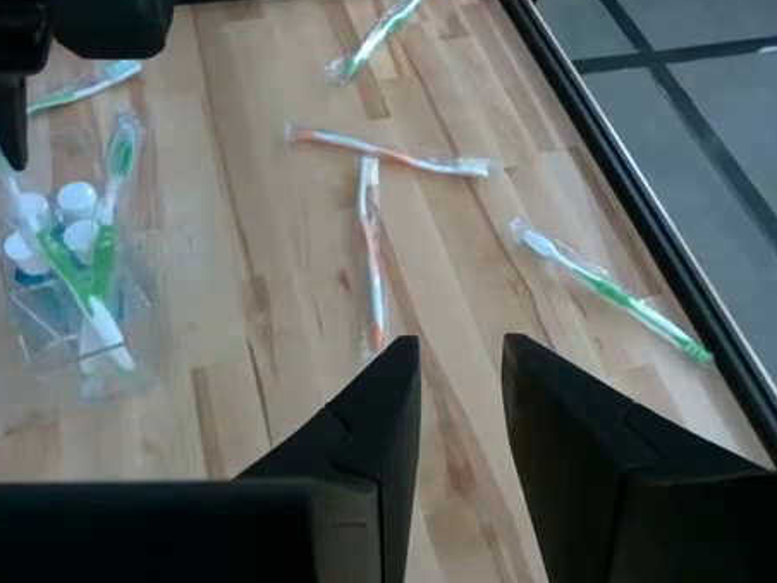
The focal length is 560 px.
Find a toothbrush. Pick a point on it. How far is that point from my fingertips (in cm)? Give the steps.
Where the fingertips would meet: at (471, 366), depth ~ 10.9 cm
Toothbrush: at (595, 279), depth ~ 47.5 cm
Ahead = object depth - fingertip depth = 47.5 - 10.9 = 36.6 cm
Right of the fingertips ~ 14.1 cm
Down from the fingertips ~ -1.1 cm
Straight-line distance = sqrt(ahead**2 + right**2 + down**2) = sqrt(36.6**2 + 14.1**2 + (-1.1)**2) = 39.2 cm
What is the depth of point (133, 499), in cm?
3.6
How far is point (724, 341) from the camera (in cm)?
46.1
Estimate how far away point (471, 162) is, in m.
0.53
